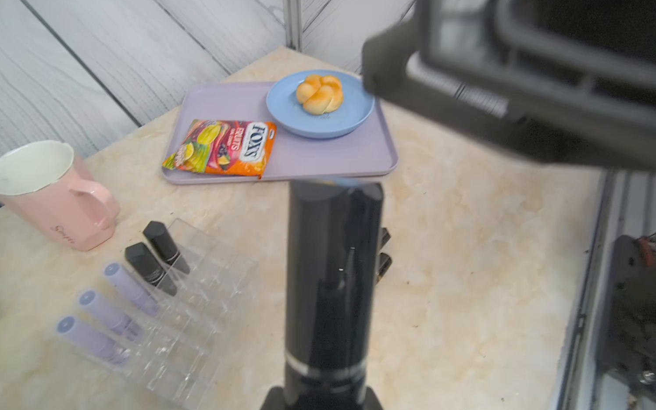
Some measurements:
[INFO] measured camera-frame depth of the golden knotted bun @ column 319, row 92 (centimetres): 53.0
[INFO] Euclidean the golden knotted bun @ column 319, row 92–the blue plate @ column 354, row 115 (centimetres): 7.1
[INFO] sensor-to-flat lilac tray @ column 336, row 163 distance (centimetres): 47.4
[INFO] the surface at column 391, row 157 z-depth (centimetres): 49.1
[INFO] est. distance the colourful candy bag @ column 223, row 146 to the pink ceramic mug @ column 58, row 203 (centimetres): 20.9
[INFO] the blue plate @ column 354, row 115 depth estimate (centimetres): 53.7
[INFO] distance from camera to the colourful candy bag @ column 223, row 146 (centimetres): 44.0
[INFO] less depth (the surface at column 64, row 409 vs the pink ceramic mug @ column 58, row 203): surface at column 64, row 409
